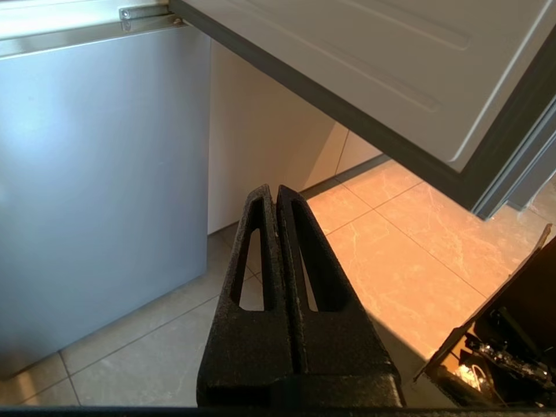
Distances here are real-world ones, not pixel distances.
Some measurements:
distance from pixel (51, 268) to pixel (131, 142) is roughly 0.326 m
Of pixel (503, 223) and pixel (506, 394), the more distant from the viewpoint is pixel (503, 223).
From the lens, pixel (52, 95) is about 0.547 m away.
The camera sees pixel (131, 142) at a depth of 0.693 m.
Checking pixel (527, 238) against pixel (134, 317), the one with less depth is pixel (134, 317).
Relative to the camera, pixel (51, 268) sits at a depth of 0.745 m.
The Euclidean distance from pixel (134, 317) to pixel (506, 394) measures 1.020 m.
